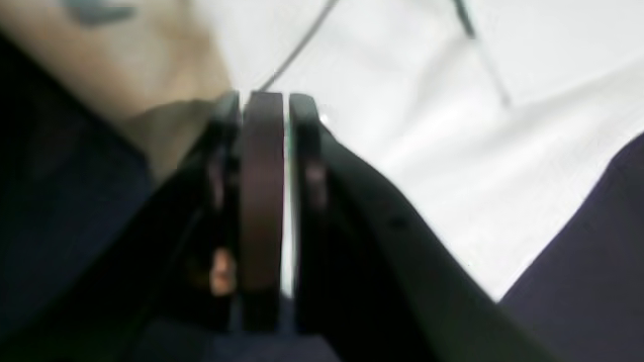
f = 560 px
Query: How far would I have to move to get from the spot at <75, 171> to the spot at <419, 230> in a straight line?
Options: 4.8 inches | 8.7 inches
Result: 4.8 inches
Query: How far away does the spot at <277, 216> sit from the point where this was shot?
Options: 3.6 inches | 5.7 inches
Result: 3.6 inches
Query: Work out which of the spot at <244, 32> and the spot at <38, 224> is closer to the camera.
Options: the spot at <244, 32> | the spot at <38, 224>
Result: the spot at <244, 32>
